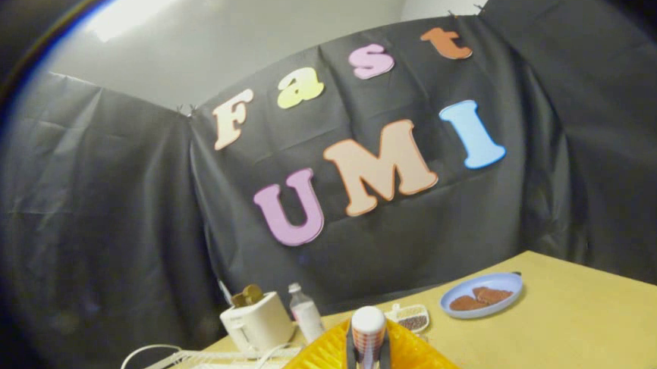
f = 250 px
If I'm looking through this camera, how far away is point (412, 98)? Roughly 89.6 cm from the viewpoint.
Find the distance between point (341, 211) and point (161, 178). My estimate is 90.5 cm.
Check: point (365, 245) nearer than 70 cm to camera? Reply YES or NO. NO
